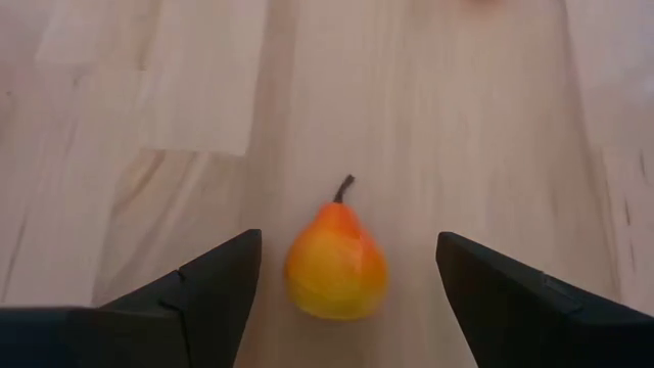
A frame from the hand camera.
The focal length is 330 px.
**Question:** Tell me the sideways distance I'd have to cover to line up with the small orange-red pear. Give it in inches. Digits only. Positive means right.
**Answer:** -0.3

